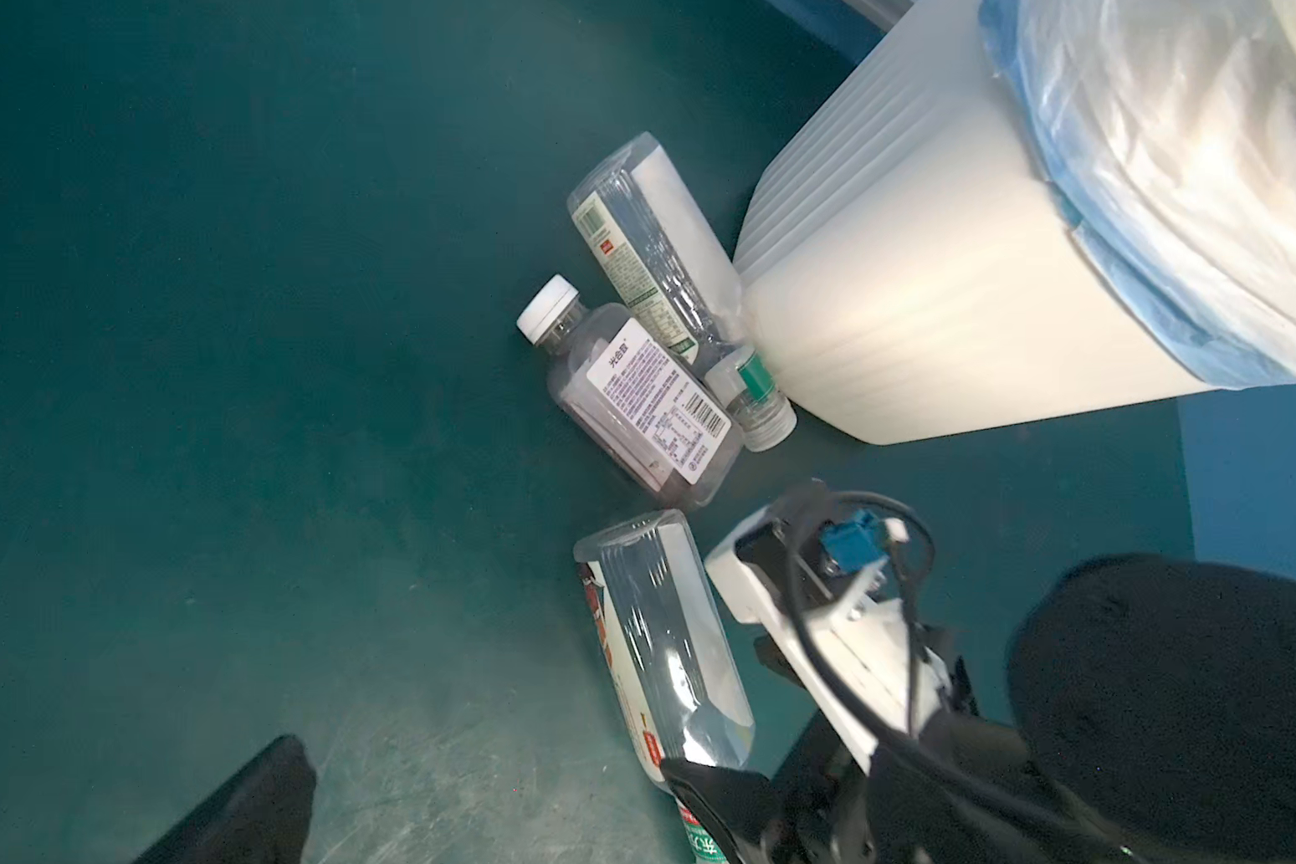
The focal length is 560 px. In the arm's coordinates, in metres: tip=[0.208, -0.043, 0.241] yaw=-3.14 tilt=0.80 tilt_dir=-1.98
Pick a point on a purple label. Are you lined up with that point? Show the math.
Purple label: at (633, 396)
Spot straight below the gripper: (415, 641)
Offset right in the image ≈ 0.112 m
Offset up in the image ≈ 0.129 m
Image right, in the arm's axes = (cos(yaw), sin(yaw)) = (cos(-3.14), sin(-3.14)) = (-1.000, -0.002)
Image up, in the arm's axes = (-sin(yaw), cos(yaw)) = (0.002, -1.000)
Move = offset right × image right + offset up × image up = 0.112 × (-1.000, -0.002) + 0.129 × (0.002, -1.000) = (-0.112, -0.129) m
Target = tip + move = (0.208, -0.043) + (-0.112, -0.129) = (0.096, -0.172) m
Distance to move = √((-0.112)² + (-0.129)²) = 0.171 m
Lined up (within 0.02 m)? 0.171 ≥ 0.02, so no
